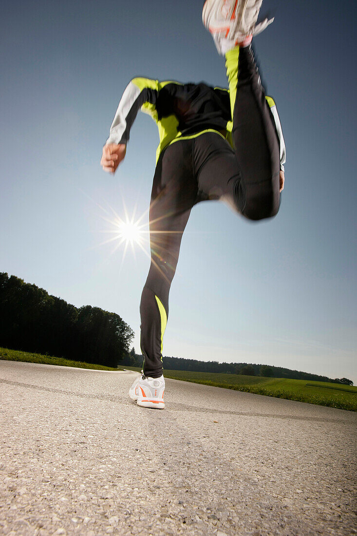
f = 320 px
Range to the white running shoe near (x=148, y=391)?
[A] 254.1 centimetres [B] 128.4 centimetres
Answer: [B] 128.4 centimetres
